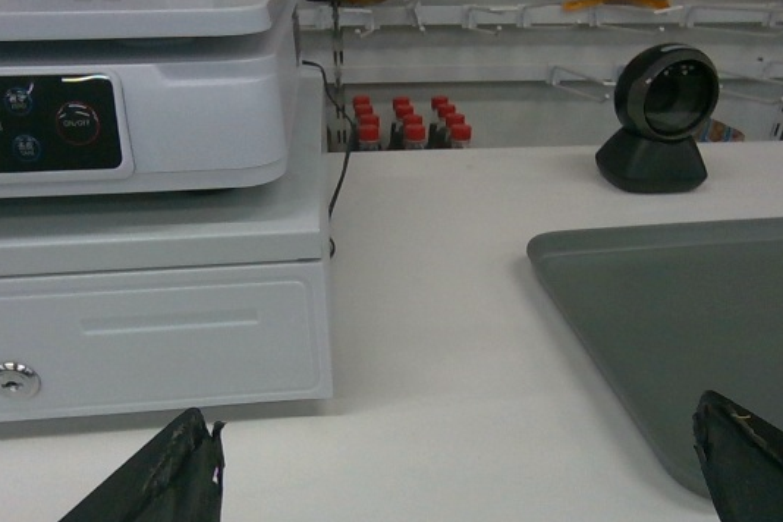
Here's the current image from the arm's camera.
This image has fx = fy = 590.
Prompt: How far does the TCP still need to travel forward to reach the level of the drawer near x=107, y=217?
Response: Around 174 millimetres to go.

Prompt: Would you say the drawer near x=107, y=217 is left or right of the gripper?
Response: Easy: left.

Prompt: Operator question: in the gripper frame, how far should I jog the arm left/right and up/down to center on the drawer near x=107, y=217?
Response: Move 138 millimetres to the left and 41 millimetres down.

